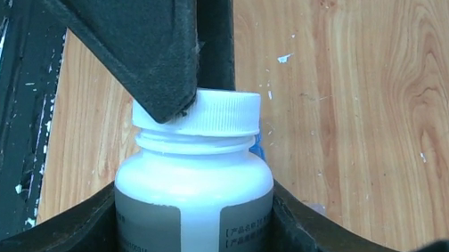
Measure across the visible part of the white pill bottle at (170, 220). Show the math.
Actual size ≈ 4.5 cm
Opposite edges: (117, 220), (270, 220)
Size in pixels = 270 - 117 = 153 px
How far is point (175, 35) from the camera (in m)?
0.081
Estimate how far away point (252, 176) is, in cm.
9.7
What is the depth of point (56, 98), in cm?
34.0
